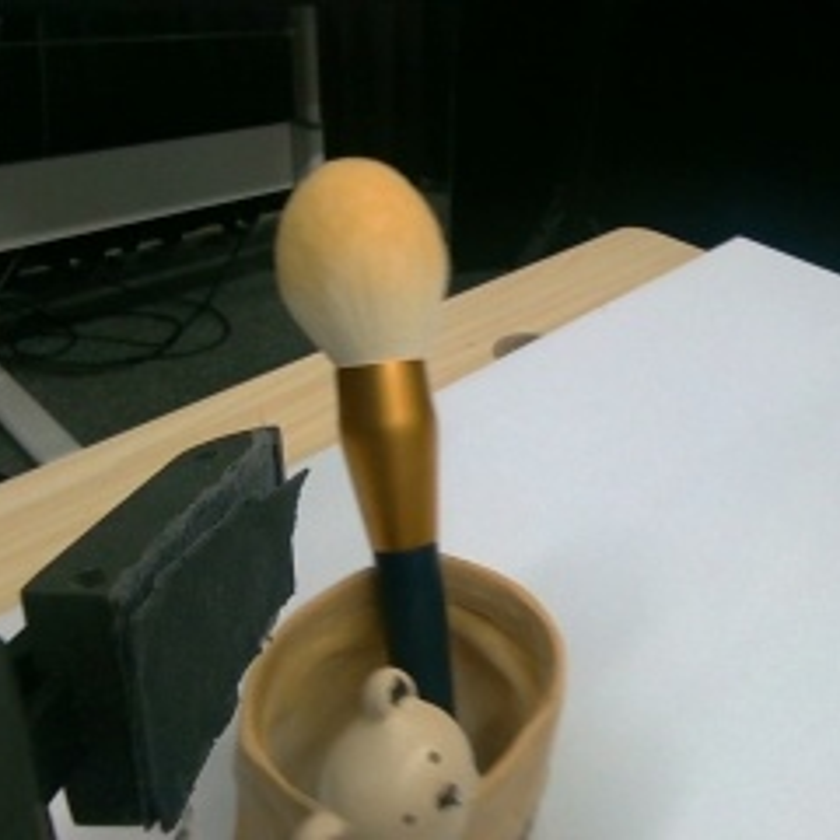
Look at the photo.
Camera-to-gold ferrule range? No need to be exact. Tell me briefly.
Answer: Estimated at 18 centimeters.
longest dimension the gold ferrule
No need to be exact. Answer in a sentence.
Answer: I'd put the gold ferrule at 4 centimeters.
What does the gold ferrule measure across? No need to be exact. Answer in a sentence.
Answer: It measures about 2 centimeters.
